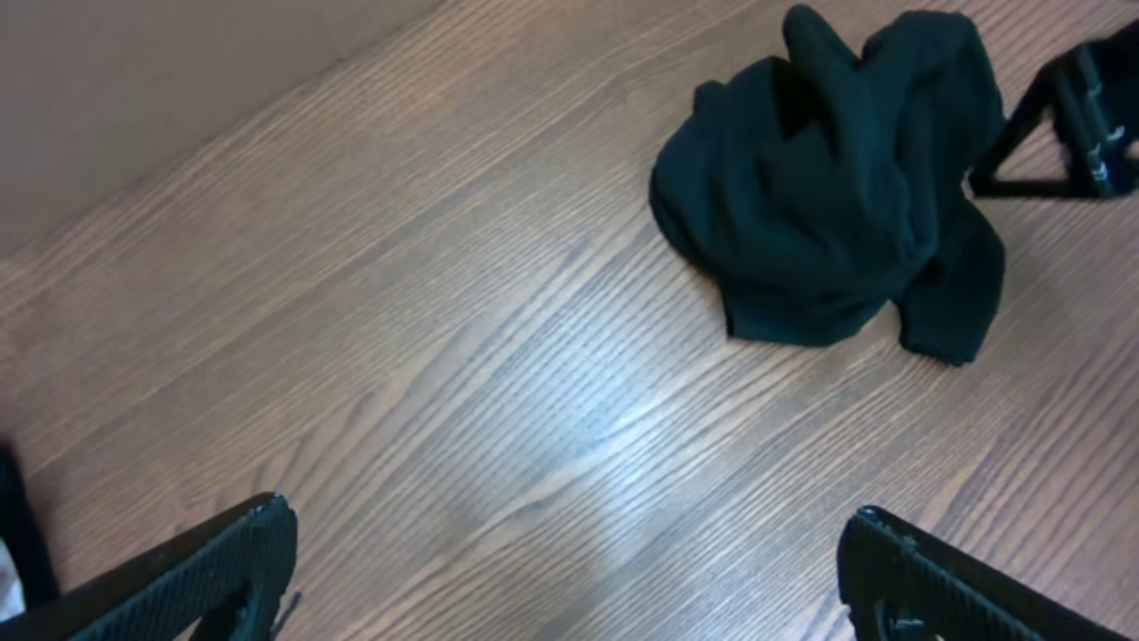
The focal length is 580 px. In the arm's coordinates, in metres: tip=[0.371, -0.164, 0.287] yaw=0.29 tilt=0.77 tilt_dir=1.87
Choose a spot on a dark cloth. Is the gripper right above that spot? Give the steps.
Dark cloth: pixel (808, 202)
Where the gripper would land: (570, 515)
Offset right in the image ≈ 0.154 m
Offset up in the image ≈ 0.196 m
Image right, in the arm's axes = (cos(yaw), sin(yaw)) = (cos(0.29), sin(0.29)) = (0.958, 0.286)
Image up, in the arm's axes = (-sin(yaw), cos(yaw)) = (-0.286, 0.958)
Move = offset right × image right + offset up × image up = 0.154 × (0.958, 0.286) + 0.196 × (-0.286, 0.958) = (0.091, 0.232) m
Goal = tip + move = (0.371, -0.164) + (0.091, 0.232) = (0.462, 0.068) m
Length of the move = √(0.091² + 0.232²) = 0.249 m
Lined up (within 0.02 m)? 0.249 ≥ 0.02, so no
